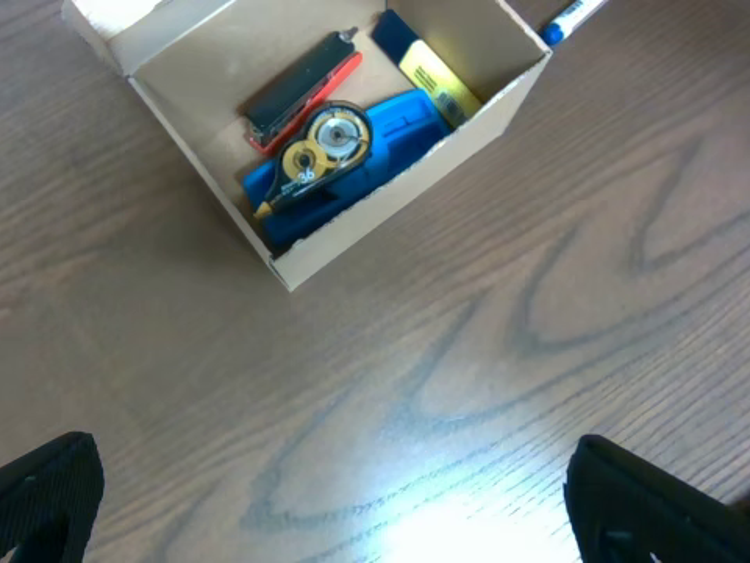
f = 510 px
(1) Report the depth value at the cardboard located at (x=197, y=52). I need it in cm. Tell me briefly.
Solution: Depth: 30.3 cm.
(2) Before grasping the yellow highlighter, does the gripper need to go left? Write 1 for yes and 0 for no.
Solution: 0
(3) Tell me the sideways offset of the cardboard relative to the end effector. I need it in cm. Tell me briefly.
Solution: It comes to 7.8 cm left.
